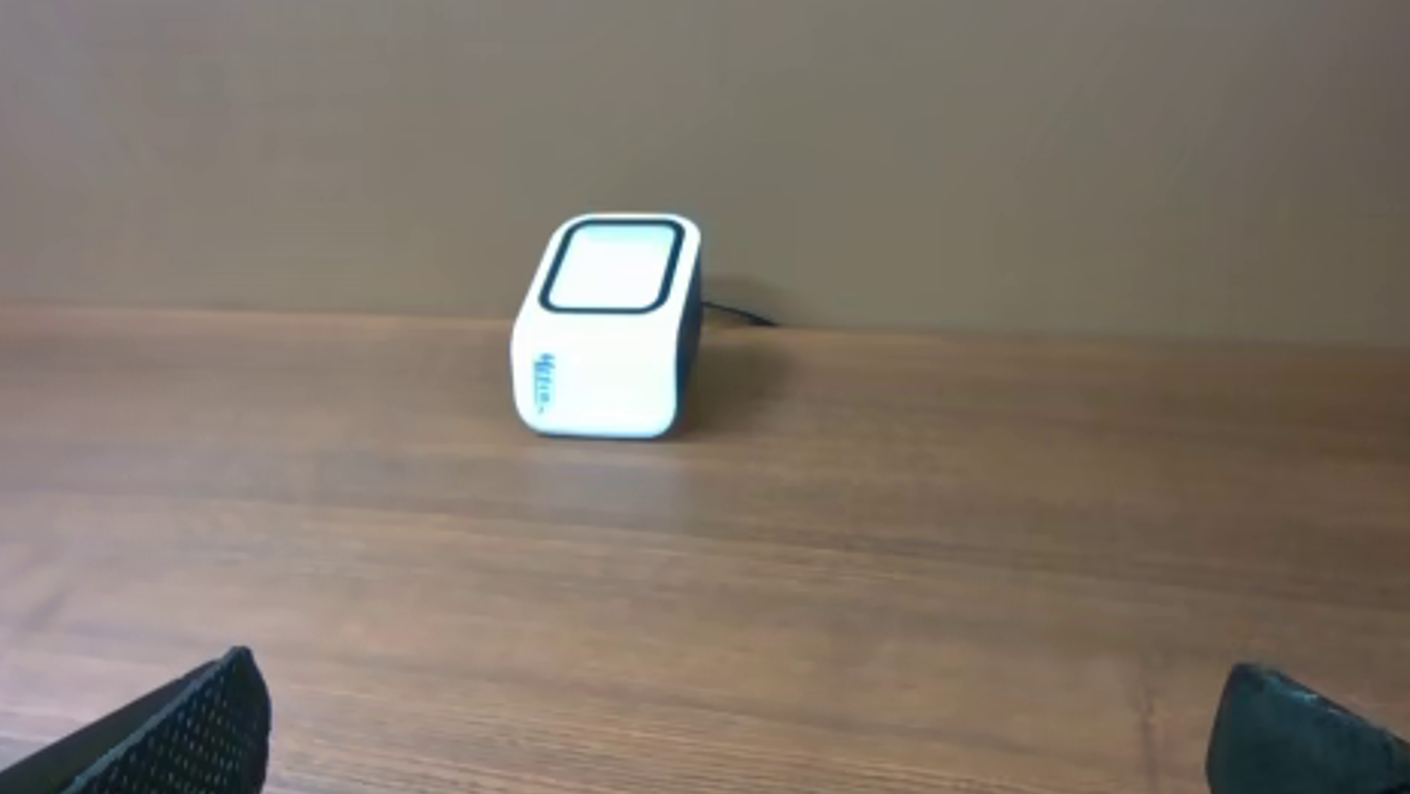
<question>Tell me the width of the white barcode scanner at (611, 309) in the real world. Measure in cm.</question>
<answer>9.6 cm</answer>
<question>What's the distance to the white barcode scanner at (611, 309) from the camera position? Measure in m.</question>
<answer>0.521 m</answer>
